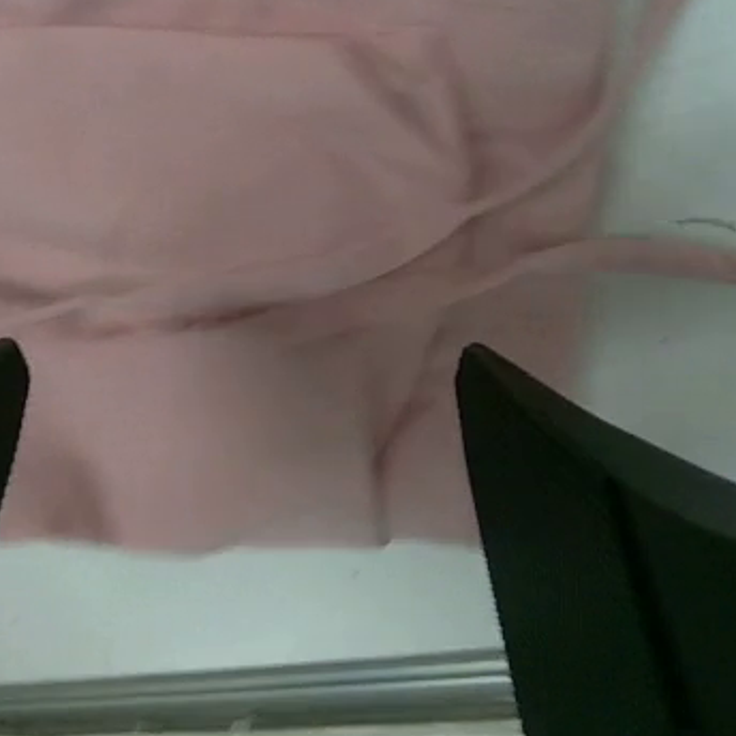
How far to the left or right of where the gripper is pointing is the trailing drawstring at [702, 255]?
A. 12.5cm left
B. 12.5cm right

B. 12.5cm right

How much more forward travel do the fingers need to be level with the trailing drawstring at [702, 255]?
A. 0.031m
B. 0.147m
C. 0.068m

C. 0.068m

